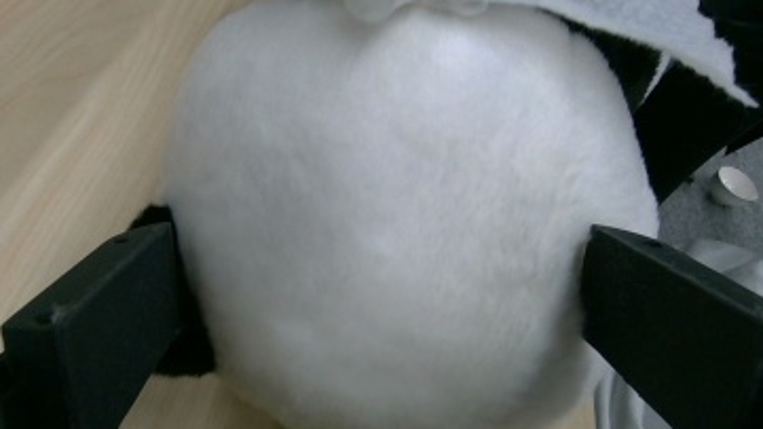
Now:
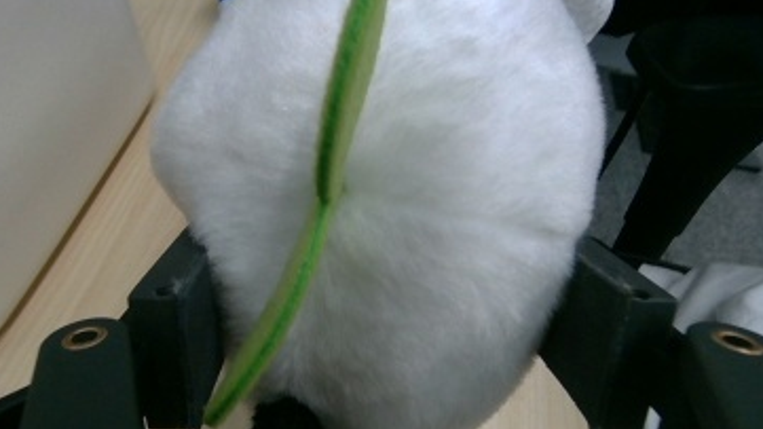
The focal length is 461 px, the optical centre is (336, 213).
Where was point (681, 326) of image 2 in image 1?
hidden
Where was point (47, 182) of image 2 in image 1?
out of view
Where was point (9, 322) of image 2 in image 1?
out of view
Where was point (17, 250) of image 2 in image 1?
out of view
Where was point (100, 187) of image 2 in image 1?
out of view
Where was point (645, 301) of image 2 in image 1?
on the gripper
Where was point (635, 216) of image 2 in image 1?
hidden
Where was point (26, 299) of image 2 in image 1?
out of view
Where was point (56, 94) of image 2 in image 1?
out of view
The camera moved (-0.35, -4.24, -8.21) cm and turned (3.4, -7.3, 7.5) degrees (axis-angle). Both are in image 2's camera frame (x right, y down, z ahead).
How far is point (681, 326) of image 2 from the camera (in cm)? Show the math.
Same point in image 1: hidden, so can't triangulate
Estimated depth ≈ 34.1 cm
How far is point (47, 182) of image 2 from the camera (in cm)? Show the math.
Same point in image 1: out of view, so can't triangulate
Estimated depth ≈ 25.9 cm
